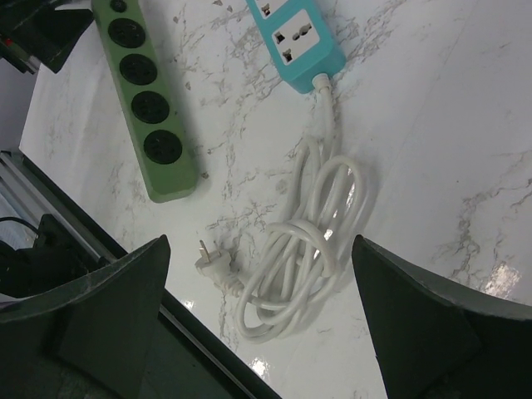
To grasp the teal strip at 295,33, the jaws have to slide right.
In this image, the depth of the teal strip at 295,33 is roughly 25.9 centimeters.
